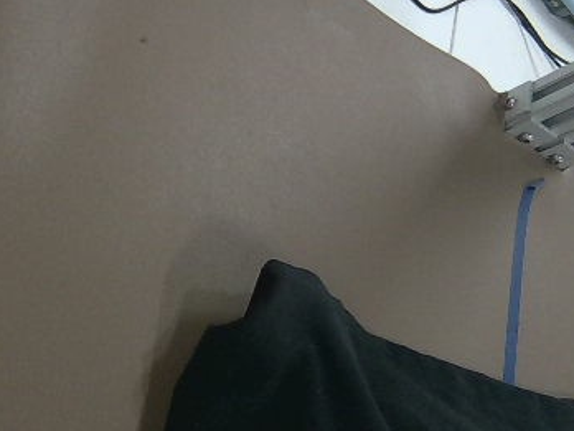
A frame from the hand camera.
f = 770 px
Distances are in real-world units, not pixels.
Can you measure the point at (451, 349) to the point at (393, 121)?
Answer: About 0.140 meters
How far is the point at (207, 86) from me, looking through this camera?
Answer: About 0.395 meters
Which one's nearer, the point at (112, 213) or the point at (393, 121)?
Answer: The point at (112, 213)
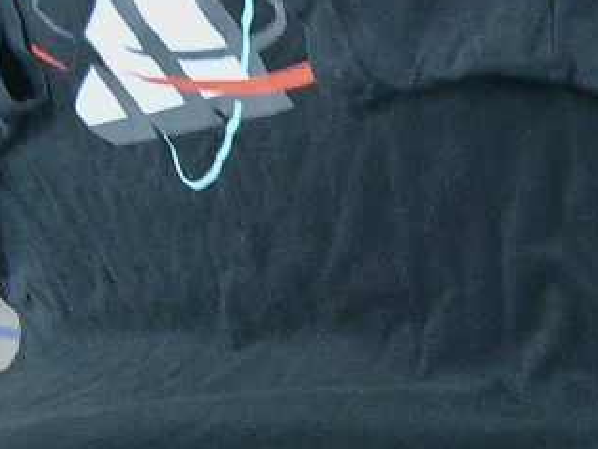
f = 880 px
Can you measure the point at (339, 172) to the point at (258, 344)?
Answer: About 0.133 meters
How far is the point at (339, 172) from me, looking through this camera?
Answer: About 0.398 meters
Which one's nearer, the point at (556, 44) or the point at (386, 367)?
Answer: The point at (556, 44)
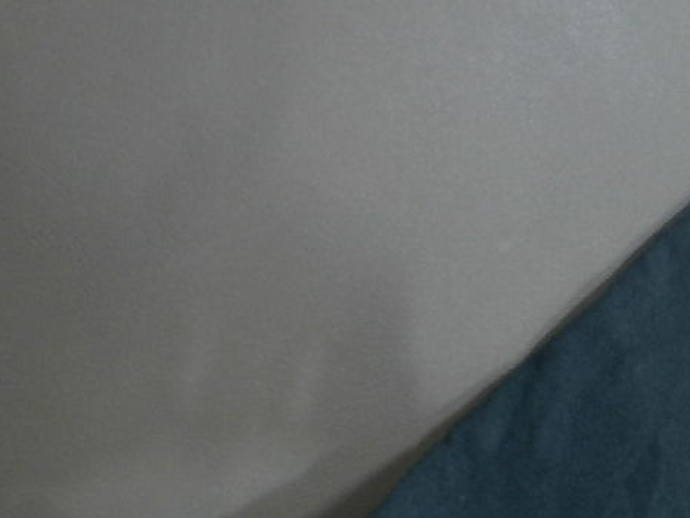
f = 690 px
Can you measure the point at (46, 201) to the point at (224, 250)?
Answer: About 0.036 meters
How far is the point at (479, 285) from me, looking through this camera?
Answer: About 0.176 meters
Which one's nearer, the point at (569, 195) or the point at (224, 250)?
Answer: The point at (224, 250)
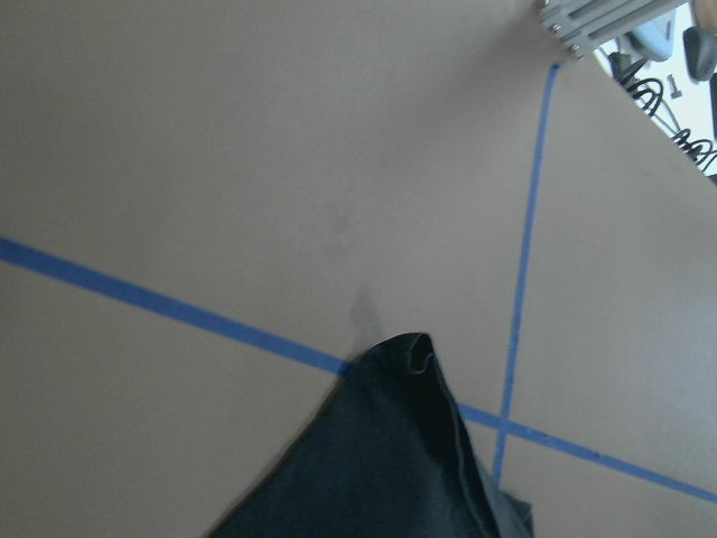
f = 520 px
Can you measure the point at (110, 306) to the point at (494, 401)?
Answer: About 0.271 meters
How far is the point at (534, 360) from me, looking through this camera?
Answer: About 0.420 meters
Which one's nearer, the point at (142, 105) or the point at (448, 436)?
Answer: The point at (142, 105)
